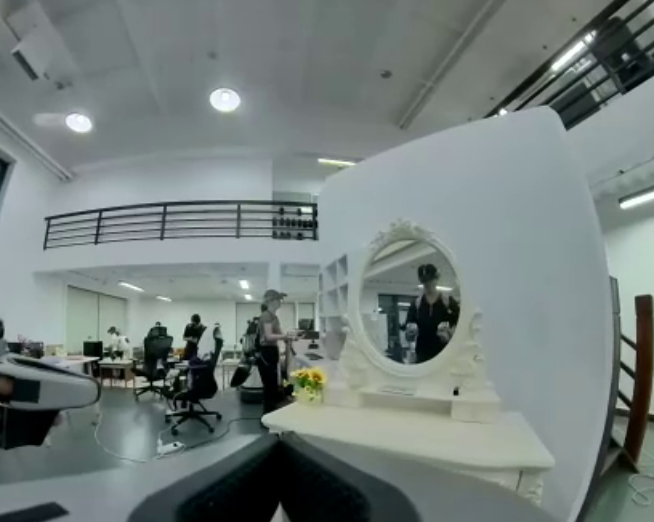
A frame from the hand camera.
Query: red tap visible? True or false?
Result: false
Query: How far from the camera would you say the dressing table seen at (x=419, y=429) is (m)? Reply in plain English.
Result: Seen from the camera, the dressing table seen at (x=419, y=429) lies at a depth of 0.69 metres.
Query: depth check: the surface at (x=412, y=365) vs the surface at (x=313, y=228), which is farther
Reply in plain English.
Result: Of the surface at (x=412, y=365) and the surface at (x=313, y=228), the one farther from the camera is the surface at (x=313, y=228).
